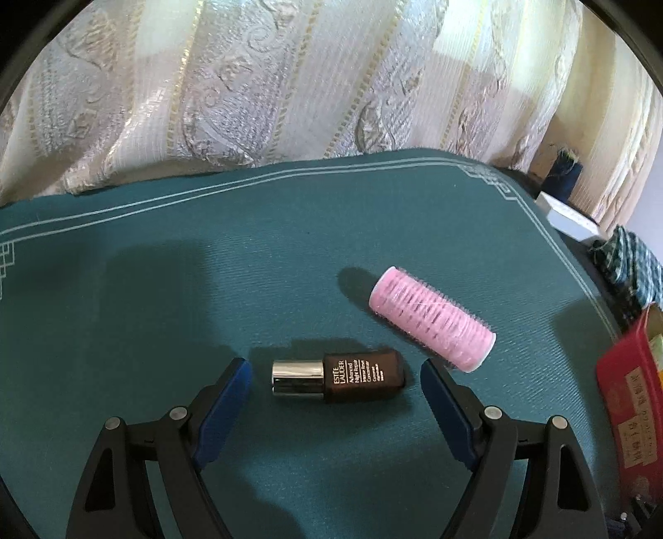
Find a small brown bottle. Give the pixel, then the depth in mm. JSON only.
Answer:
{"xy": [337, 377], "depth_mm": 104}

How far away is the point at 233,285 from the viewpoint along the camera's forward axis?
151 mm

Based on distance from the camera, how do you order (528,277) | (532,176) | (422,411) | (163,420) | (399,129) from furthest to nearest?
(532,176), (399,129), (528,277), (422,411), (163,420)

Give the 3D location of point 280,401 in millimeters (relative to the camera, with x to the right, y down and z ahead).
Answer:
(-26, 53, 113)

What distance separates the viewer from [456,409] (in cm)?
7.6

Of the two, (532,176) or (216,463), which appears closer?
(216,463)

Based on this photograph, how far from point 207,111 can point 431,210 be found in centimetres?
21.3

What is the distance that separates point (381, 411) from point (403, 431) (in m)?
0.016

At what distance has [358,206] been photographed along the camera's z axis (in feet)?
0.687

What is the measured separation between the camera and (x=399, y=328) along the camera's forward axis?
14.1cm

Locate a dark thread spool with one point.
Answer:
[563,174]

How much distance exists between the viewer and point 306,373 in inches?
4.12

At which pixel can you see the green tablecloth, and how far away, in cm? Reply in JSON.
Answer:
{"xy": [207, 290], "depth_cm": 14.7}

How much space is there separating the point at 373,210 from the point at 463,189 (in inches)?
4.87

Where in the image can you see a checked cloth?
[634, 265]

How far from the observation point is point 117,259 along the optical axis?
0.515 ft

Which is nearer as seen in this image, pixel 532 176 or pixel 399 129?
pixel 399 129

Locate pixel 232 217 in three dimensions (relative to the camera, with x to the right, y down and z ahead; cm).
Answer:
(-8.4, -6.0, 19.1)

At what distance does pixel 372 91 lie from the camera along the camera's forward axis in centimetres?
18.8

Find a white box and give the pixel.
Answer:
[567,215]

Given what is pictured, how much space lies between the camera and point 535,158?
1.115ft

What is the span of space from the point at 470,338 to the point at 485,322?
4.4 centimetres

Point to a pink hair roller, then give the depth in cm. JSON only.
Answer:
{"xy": [431, 319], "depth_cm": 12.2}
